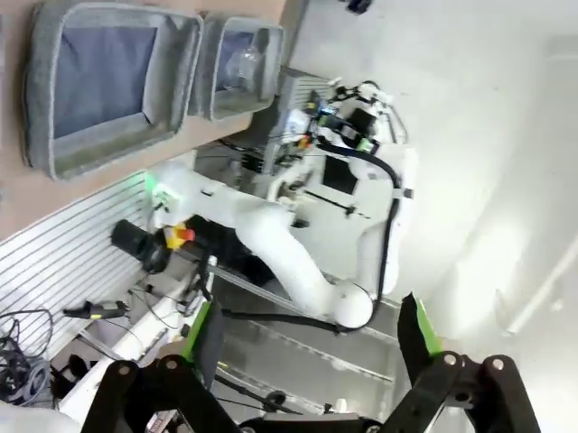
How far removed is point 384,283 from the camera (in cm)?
82.7

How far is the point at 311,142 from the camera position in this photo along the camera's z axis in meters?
2.424

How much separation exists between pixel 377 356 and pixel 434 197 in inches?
72.06

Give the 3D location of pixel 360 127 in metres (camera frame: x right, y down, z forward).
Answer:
(0.149, -0.206, 0.687)

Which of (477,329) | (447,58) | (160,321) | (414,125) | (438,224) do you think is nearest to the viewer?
(160,321)

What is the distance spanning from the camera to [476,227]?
3209 millimetres

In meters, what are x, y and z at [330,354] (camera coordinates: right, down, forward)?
(0.382, 1.321, 3.078)

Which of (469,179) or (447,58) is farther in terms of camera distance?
(469,179)

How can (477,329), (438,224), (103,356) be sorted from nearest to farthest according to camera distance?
(103,356)
(477,329)
(438,224)

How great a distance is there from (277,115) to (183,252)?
0.848 meters

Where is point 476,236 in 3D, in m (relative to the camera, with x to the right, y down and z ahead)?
(1.950, 0.159, 3.108)

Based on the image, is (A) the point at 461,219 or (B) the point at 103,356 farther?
(A) the point at 461,219

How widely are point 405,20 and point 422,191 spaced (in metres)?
1.827

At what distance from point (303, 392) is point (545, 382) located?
77.35 inches

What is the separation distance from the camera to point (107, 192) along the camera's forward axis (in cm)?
71.6

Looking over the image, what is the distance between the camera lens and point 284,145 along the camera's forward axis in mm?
2020

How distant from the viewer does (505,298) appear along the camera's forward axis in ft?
6.728

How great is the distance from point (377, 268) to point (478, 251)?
2.664m

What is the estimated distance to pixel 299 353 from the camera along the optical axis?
2.978 m

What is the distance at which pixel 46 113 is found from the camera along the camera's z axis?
0.882 ft

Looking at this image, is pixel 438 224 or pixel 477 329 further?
pixel 438 224

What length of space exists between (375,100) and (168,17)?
47.7 cm

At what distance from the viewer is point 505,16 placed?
225.4 centimetres
